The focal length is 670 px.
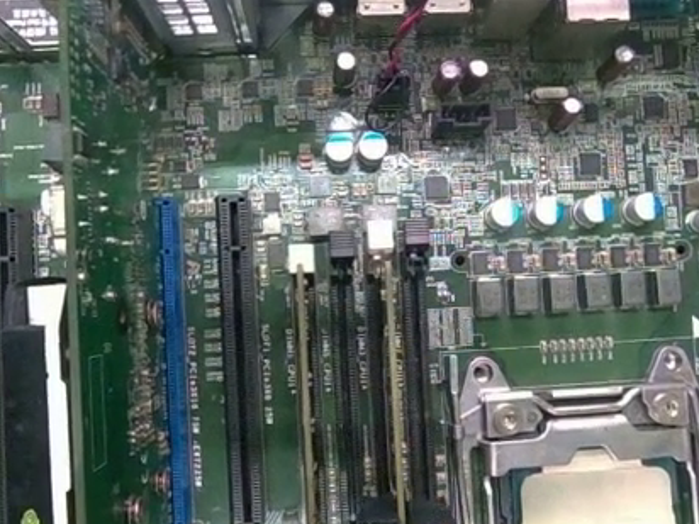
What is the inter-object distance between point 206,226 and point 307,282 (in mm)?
34

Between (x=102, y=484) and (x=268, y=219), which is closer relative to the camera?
(x=102, y=484)

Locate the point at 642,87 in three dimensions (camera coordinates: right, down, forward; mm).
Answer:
(88, -52, 199)

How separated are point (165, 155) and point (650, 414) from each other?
6.14 inches

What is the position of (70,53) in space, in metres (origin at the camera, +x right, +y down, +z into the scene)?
(-0.051, -0.038, 0.123)

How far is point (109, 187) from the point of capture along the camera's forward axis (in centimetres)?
13.9

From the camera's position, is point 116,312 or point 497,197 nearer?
point 116,312

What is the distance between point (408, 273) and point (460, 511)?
6.8cm

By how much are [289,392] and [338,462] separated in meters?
0.024

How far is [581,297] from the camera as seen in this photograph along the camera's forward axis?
0.626 ft

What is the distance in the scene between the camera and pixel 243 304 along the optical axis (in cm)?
18.7

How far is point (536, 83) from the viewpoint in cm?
19.8

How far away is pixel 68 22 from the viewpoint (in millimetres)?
123

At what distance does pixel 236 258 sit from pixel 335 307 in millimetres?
30

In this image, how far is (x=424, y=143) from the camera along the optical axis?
7.68 inches

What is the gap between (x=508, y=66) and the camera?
0.197 metres

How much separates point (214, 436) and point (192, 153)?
0.263ft

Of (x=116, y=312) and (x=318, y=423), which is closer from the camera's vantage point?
(x=116, y=312)

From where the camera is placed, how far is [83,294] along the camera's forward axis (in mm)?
123

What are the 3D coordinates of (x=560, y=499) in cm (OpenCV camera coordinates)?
(5.8, 6.6, 18.3)

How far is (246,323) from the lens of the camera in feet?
0.614
